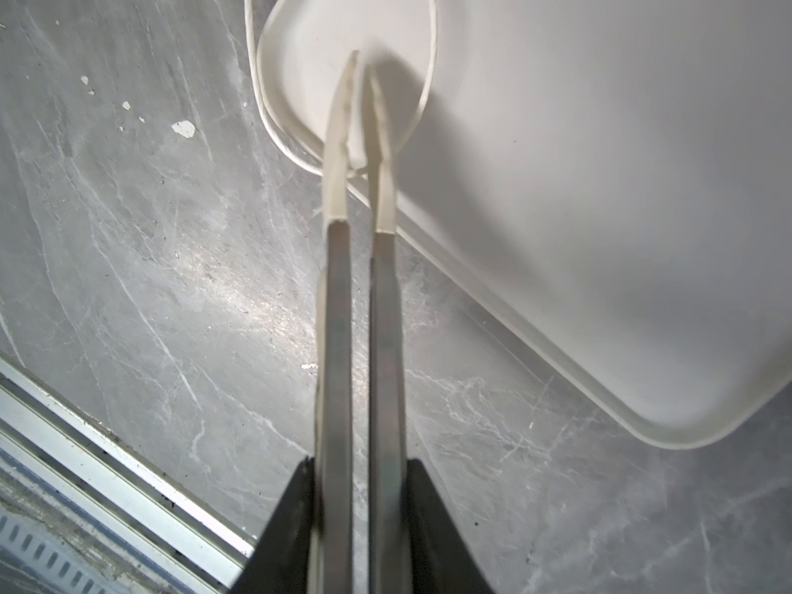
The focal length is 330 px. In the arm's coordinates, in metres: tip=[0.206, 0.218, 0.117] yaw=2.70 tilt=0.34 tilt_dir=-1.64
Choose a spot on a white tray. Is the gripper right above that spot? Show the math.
White tray: at (581, 206)
Going straight down, the gripper lands at: (354, 477)
Gap right in the image ≈ 0.105 m
Gap up in the image ≈ 0.077 m
Image right, in the arm's axes = (cos(yaw), sin(yaw)) = (cos(2.70), sin(2.70)) = (-0.904, 0.427)
Image up, in the arm's axes = (-sin(yaw), cos(yaw)) = (-0.427, -0.904)
Move = gap right × image right + gap up × image up = 0.105 × (-0.904, 0.427) + 0.077 × (-0.427, -0.904) = (-0.128, -0.025) m
New position = tip + move = (0.206, 0.218) + (-0.128, -0.025) = (0.078, 0.193) m
Length of the move = √((-0.128)² + (-0.025)²) = 0.130 m
Lined up (within 0.02 m)? 0.130 ≥ 0.02, so no
